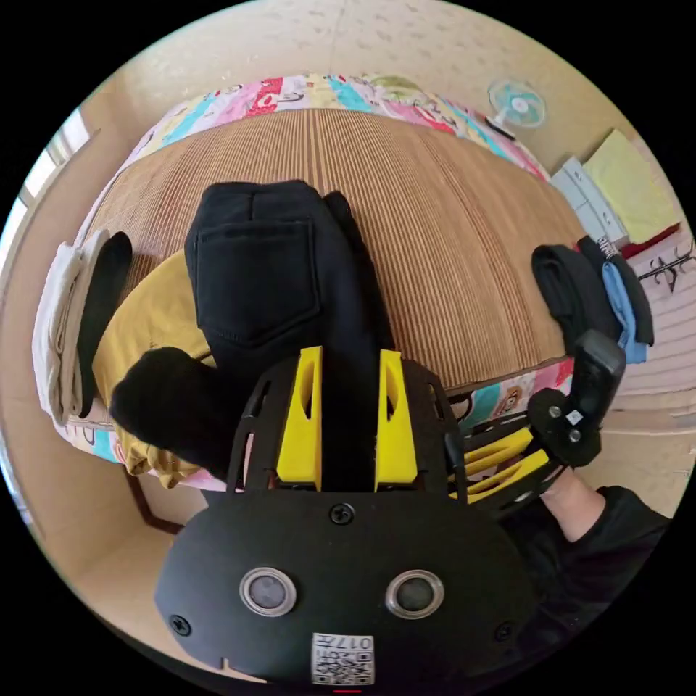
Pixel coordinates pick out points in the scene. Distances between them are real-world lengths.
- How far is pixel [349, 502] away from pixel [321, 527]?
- Approximately 1.1cm.
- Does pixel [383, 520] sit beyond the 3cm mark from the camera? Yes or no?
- Yes.
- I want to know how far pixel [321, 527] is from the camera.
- Approximately 4.2cm.
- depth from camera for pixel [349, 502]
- Approximately 4.8cm.
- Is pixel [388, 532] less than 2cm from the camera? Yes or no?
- No.
